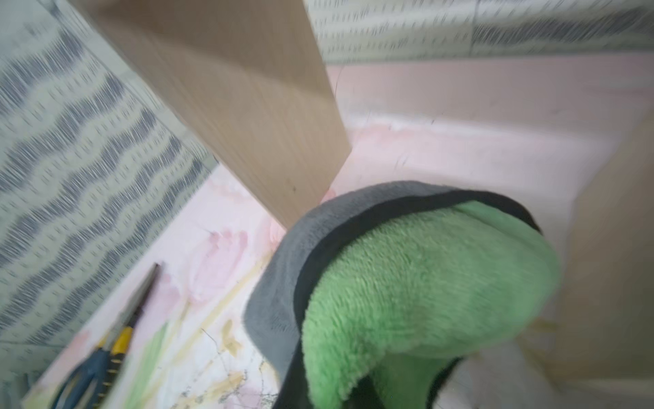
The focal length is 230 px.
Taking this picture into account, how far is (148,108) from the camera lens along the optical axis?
39.0 cm

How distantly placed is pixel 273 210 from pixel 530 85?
360 millimetres

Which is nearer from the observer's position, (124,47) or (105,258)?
(124,47)

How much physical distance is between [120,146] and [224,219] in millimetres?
204

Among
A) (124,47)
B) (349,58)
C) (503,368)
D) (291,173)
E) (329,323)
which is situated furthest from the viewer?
(349,58)

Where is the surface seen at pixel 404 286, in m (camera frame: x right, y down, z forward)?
(0.027, 0.026, 0.076)

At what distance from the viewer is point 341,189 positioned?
1.037ft

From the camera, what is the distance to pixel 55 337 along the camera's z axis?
0.372m

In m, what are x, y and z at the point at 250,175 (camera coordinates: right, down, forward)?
(-0.069, -0.023, 0.214)

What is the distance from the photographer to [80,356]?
0.324m

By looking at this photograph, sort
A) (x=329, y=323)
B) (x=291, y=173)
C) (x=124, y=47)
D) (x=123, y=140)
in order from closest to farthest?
1. (x=329, y=323)
2. (x=124, y=47)
3. (x=291, y=173)
4. (x=123, y=140)

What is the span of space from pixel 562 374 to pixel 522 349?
0.86 inches

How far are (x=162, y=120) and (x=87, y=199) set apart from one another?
0.542 ft

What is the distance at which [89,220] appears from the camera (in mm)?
366

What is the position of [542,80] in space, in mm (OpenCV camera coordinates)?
(283, -145, 295)

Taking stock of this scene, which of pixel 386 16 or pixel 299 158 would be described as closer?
pixel 299 158

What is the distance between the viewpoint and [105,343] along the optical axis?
295 millimetres

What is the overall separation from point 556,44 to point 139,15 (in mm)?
486

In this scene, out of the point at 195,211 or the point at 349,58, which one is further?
the point at 349,58

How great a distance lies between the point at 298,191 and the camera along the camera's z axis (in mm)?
273

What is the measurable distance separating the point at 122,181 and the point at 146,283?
0.172m

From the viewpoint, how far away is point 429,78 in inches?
14.78

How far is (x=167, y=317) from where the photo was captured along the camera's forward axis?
30.7 centimetres
